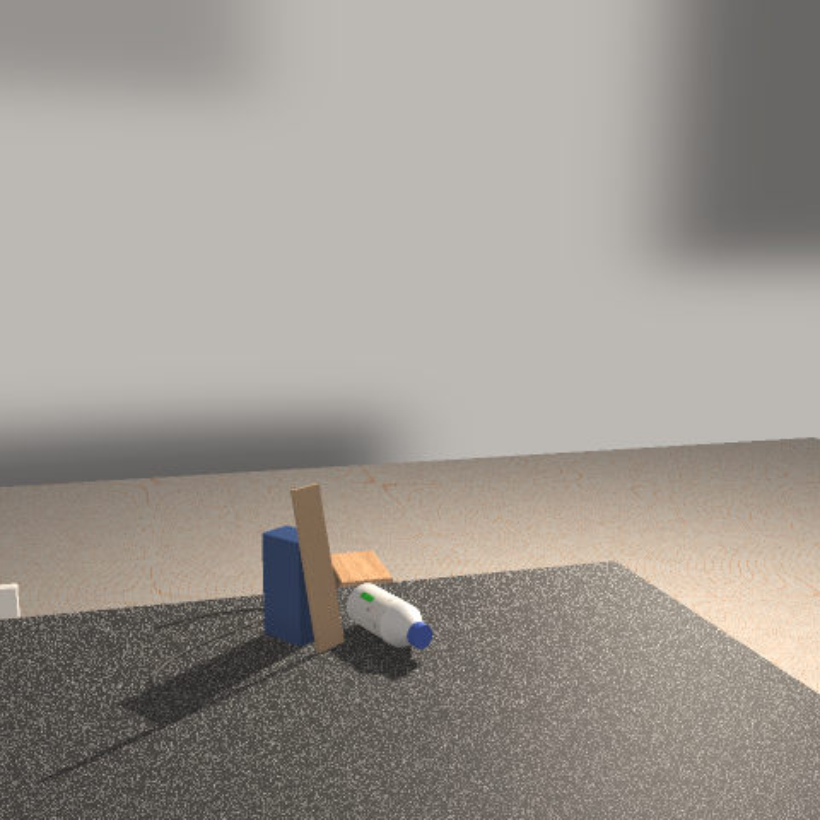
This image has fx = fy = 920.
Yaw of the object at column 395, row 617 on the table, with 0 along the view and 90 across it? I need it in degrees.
35
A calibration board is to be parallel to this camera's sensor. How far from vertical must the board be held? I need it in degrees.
10
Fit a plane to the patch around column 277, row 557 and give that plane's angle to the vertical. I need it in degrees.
0
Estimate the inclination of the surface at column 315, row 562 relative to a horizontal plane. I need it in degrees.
79
